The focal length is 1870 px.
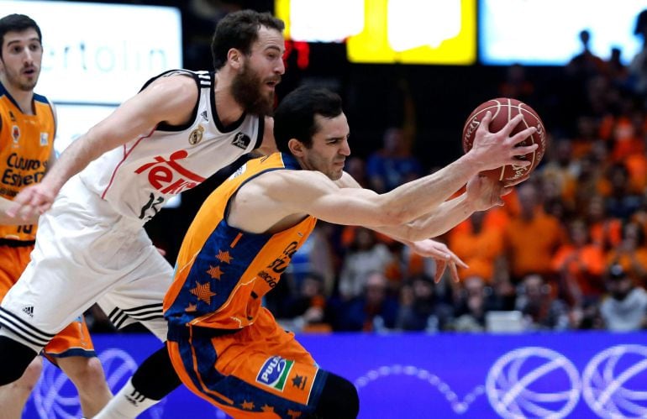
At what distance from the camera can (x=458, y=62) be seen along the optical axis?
21590 mm

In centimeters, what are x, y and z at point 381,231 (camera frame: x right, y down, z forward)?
(26, 10, 843)

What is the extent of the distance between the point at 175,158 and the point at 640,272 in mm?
9300

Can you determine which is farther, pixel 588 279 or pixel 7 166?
pixel 588 279

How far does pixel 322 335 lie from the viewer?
1414cm

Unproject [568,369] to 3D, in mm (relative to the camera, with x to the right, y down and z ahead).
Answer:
(1831, 1200, 13969)

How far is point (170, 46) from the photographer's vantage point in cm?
1674

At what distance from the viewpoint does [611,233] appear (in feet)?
59.8

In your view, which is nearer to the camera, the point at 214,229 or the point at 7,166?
the point at 214,229

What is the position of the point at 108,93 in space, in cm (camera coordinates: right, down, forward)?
(-188, -102, 1639)

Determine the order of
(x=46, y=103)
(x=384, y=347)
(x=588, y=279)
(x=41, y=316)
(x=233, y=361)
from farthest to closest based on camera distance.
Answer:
(x=588, y=279) → (x=384, y=347) → (x=46, y=103) → (x=41, y=316) → (x=233, y=361)

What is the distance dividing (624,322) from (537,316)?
2.50 ft

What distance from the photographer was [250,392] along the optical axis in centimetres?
709

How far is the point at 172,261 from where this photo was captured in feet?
59.1

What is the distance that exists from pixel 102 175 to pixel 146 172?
0.27 meters

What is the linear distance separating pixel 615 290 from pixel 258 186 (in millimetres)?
9623

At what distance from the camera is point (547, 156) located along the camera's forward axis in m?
21.5

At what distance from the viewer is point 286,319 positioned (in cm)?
1674

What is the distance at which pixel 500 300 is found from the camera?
1663 centimetres

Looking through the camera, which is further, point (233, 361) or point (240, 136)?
point (240, 136)

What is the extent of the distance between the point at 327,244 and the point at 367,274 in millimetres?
1133

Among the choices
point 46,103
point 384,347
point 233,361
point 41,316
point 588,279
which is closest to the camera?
point 233,361

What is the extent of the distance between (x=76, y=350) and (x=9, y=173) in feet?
3.45
